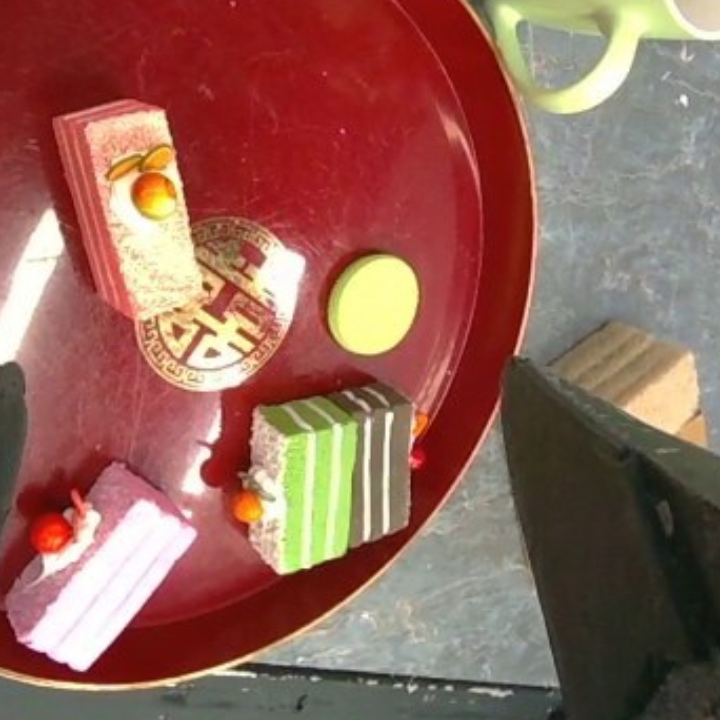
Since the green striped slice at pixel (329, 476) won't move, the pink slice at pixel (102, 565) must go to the right in the image to meet it.
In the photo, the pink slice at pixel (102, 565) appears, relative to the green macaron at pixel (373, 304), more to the left.
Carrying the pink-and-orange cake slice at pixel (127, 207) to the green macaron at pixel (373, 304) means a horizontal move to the right in the frame.
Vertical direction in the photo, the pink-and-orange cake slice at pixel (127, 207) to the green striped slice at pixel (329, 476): down.
